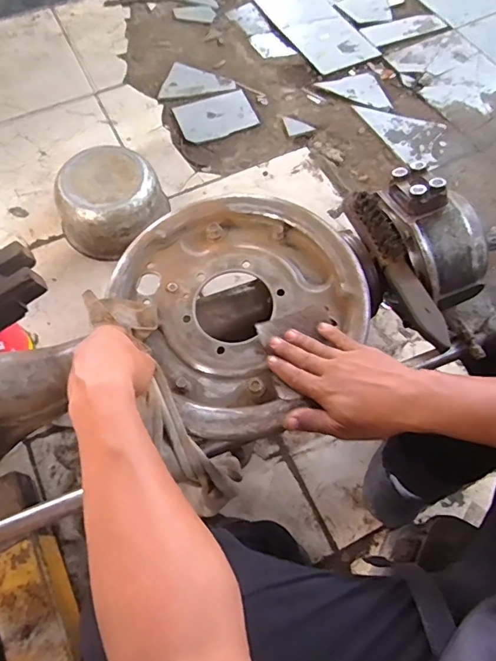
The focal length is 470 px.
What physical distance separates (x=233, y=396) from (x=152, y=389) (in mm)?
87

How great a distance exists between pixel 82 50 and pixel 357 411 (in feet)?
4.27

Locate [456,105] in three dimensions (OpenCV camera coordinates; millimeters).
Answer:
(521, -560, 1165)

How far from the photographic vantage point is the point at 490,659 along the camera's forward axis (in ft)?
1.05

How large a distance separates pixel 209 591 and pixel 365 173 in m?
1.01

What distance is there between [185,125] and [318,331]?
32.76 inches

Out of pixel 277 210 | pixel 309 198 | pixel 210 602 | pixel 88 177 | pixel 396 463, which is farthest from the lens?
pixel 309 198

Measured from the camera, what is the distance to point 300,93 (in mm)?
1210

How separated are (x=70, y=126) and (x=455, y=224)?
971 mm

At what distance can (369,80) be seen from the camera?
1191 mm

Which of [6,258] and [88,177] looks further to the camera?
[88,177]

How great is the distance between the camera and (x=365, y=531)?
76.7cm

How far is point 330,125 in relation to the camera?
1.15 meters

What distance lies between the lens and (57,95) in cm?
119.2

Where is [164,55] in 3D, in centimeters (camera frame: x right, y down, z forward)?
(-22.3, -73.3, 124.4)

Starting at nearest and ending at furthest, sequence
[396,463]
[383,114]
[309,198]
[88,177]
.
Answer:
[396,463] < [88,177] < [309,198] < [383,114]

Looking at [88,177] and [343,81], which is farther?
[343,81]

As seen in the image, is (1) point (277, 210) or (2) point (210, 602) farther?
(1) point (277, 210)

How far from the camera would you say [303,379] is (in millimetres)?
477

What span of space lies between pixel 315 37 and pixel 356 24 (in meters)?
0.12

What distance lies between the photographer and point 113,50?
126.0cm

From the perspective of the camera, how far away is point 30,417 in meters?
0.55

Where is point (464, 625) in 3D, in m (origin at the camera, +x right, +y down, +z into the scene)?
(0.171, 0.233, 0.370)
